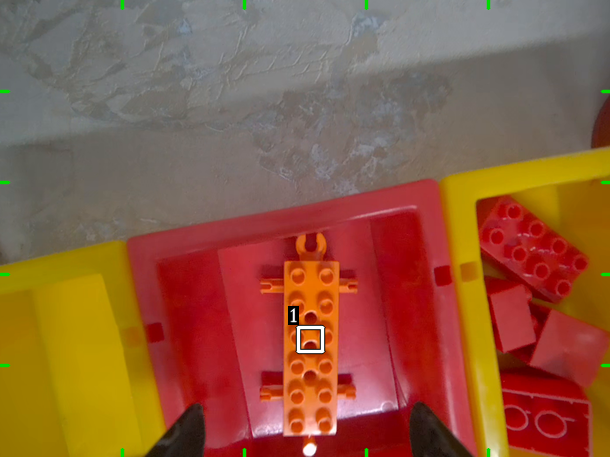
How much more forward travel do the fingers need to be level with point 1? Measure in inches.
2.6 inches
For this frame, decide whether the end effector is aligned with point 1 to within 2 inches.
Yep
